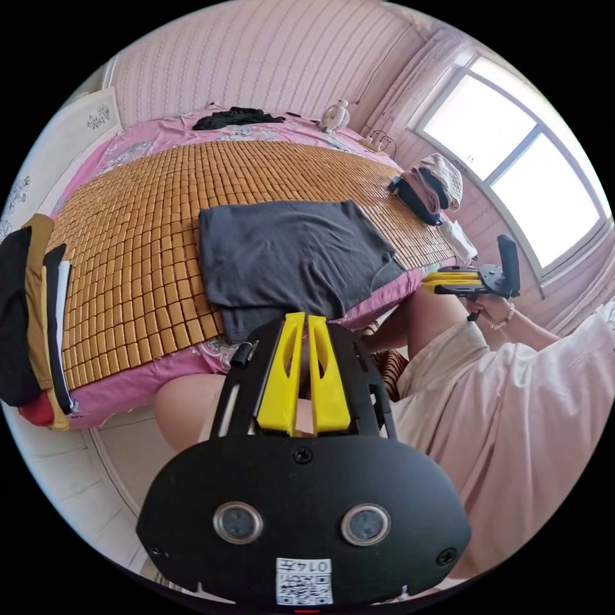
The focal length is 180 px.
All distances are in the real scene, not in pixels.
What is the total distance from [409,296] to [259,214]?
22.21 inches

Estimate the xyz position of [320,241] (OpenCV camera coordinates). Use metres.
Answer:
(0.030, -0.194, 0.461)

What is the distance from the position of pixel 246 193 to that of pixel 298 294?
37.7cm

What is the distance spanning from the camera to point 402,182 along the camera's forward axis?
0.752 meters

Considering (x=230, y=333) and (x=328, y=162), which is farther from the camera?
(x=328, y=162)

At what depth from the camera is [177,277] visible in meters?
0.302

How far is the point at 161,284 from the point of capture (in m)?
0.287

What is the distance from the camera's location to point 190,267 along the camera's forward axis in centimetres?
32.2

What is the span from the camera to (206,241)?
13.54 inches

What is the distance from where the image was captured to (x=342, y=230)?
1.678 feet

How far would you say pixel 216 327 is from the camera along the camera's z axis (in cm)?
30.2

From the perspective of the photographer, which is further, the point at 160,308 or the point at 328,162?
the point at 328,162

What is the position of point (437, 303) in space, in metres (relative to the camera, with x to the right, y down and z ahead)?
(0.413, -0.034, 0.492)

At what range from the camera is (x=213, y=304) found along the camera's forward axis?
31.3 centimetres

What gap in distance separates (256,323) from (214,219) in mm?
277

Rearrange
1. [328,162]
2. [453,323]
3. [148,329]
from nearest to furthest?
[148,329] → [453,323] → [328,162]

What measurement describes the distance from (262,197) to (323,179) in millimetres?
341
